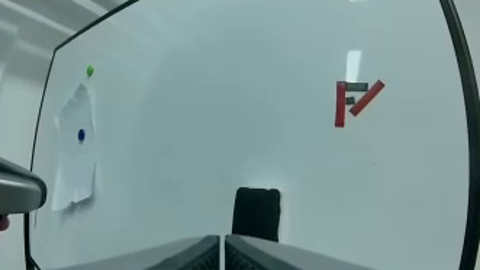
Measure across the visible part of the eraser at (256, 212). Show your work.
Actual size ≈ 6.2 cm
Edges: (233, 210), (281, 216)
Apparent size = sqrt((281 - 233)^2 + (216 - 210)^2) = 48 px
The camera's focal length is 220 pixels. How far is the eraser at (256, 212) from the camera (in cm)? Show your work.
Distance = focal length * actual size / apparent size = 220 * 6.2 / 48 = 28.4 cm
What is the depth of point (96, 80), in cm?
53.7
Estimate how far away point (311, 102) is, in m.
0.264
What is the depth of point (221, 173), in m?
0.307
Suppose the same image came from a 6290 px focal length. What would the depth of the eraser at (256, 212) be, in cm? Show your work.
Distance = focal length * actual size / apparent size = 6290 * 6.2 / 48 = 812.5 cm
